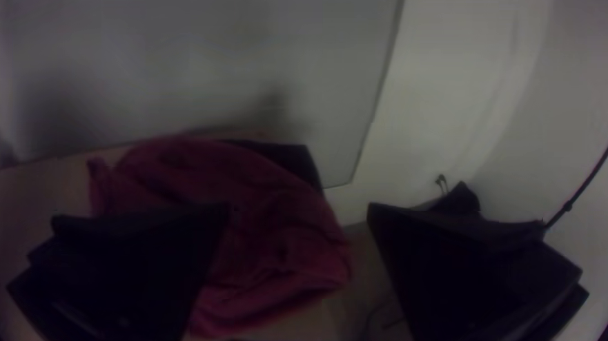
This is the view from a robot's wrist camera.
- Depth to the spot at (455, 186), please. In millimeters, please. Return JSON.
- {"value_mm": 1259}
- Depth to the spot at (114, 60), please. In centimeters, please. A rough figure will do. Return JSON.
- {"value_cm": 32}
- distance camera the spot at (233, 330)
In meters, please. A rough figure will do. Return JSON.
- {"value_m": 0.20}
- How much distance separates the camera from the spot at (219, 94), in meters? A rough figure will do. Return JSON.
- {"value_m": 0.47}
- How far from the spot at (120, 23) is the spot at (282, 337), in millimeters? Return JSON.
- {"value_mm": 550}
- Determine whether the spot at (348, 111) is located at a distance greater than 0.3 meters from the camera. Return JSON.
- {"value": true}
